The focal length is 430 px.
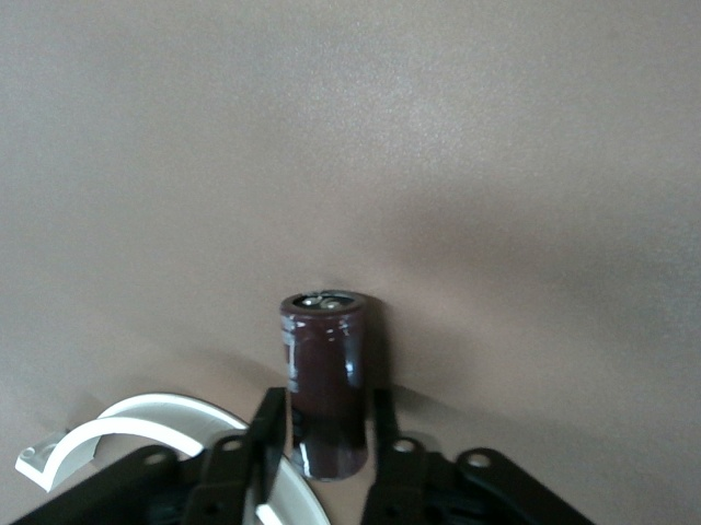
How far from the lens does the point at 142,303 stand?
19.6 centimetres

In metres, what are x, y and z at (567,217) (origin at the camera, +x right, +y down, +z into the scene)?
(0.065, -0.015, 0.128)

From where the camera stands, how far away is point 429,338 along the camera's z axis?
0.152m

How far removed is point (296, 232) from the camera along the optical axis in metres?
0.161

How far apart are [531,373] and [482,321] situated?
0.024m

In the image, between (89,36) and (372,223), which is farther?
(89,36)

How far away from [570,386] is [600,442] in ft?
0.070

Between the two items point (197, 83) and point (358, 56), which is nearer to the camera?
point (358, 56)

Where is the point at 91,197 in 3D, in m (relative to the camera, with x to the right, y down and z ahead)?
(-0.121, -0.032, 0.194)

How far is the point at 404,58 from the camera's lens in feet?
0.443

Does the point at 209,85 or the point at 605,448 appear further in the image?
the point at 209,85

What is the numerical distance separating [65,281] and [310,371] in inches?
5.98

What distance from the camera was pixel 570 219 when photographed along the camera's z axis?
12.8 centimetres

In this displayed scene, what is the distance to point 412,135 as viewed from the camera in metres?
0.139

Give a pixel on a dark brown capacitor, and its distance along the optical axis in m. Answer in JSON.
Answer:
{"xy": [324, 384], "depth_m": 0.139}

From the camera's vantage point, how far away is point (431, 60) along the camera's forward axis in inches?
5.22

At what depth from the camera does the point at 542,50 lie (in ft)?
0.400

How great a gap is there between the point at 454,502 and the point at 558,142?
0.104 meters
